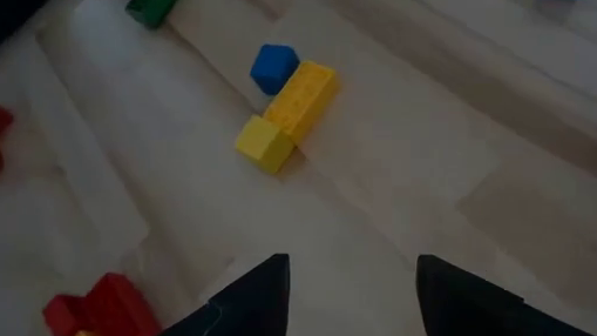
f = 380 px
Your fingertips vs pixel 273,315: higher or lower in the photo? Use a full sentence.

In the photo, the fingertips appear higher than pixel 273,315.

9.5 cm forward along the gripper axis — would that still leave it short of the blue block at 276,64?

Yes.

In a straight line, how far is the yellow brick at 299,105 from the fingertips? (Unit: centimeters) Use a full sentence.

Measured from the fingertips, the yellow brick at 299,105 is 21.0 cm away.

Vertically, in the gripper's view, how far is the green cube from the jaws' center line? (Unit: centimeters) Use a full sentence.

The gripper's vertical error to the green cube, expressed in its own frame, is 10.6 cm up.

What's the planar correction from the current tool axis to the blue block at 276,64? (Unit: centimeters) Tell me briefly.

The gripper should go 4.6 cm left and 5.3 cm up.

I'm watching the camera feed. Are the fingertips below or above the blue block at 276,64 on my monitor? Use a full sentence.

In the 2D image, the fingertips are below the blue block at 276,64.

